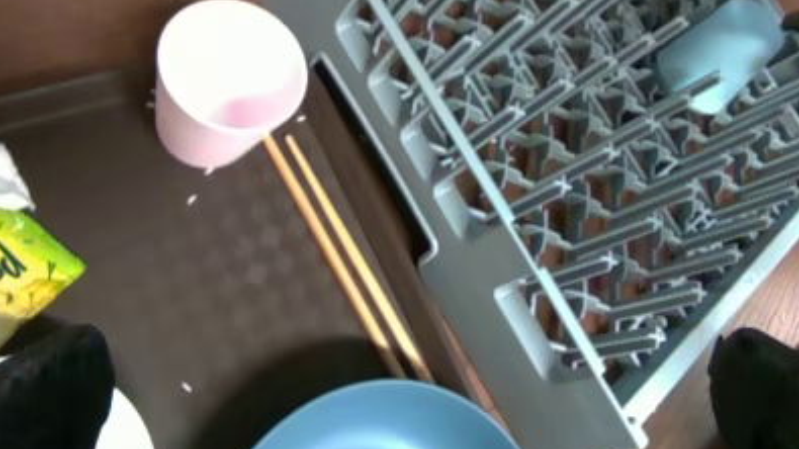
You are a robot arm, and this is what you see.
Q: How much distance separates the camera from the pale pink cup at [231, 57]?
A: 36.6 cm
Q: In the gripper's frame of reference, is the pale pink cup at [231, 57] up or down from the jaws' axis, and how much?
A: down: 5.2 cm
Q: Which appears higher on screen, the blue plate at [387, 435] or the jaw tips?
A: the jaw tips
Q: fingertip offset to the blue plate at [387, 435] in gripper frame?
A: left: 1.7 cm, down: 24.2 cm, forward: 18.2 cm
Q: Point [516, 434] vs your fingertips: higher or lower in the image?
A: lower
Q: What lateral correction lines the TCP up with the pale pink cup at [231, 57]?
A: left: 10.4 cm
